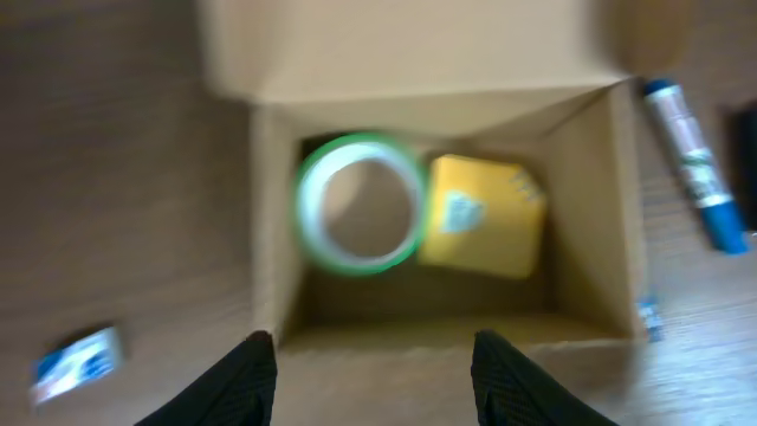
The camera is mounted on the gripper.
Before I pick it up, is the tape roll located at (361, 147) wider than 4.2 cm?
Yes.

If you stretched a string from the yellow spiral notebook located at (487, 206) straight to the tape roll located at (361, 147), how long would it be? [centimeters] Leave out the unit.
10.0

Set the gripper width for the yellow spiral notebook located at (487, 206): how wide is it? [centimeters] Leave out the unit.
8.3

